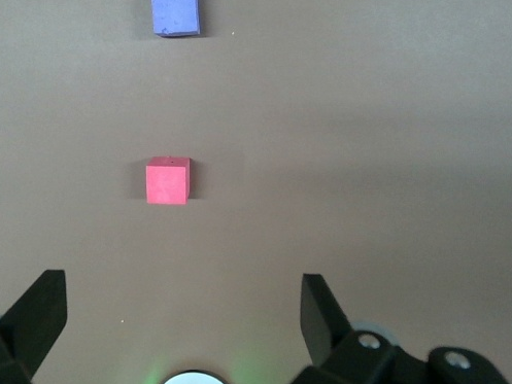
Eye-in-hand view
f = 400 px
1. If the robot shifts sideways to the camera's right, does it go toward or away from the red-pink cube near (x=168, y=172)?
away from
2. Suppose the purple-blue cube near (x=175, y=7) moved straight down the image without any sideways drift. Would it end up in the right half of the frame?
no
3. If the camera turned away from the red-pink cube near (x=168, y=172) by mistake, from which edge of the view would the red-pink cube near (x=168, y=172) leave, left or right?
left
